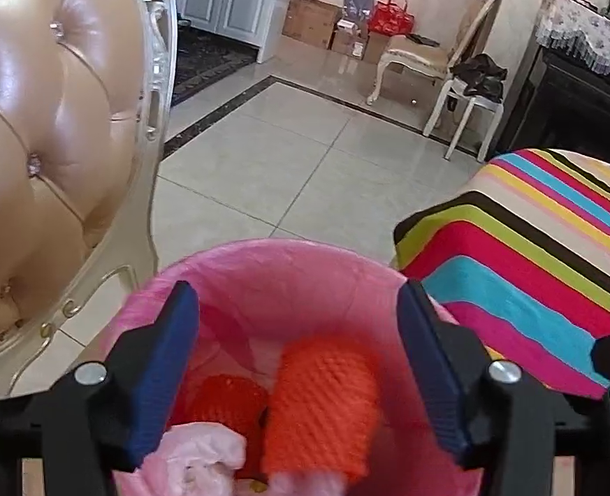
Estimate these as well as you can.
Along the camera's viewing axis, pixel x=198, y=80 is 244 centimeters out.
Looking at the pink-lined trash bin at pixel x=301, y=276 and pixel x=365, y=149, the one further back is pixel x=365, y=149.
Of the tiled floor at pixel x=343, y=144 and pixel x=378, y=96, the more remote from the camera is pixel x=378, y=96.
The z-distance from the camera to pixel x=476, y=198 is 54 centimeters.
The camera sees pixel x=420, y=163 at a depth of 234 centimeters.
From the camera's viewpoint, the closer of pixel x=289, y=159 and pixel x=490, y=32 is pixel x=289, y=159.
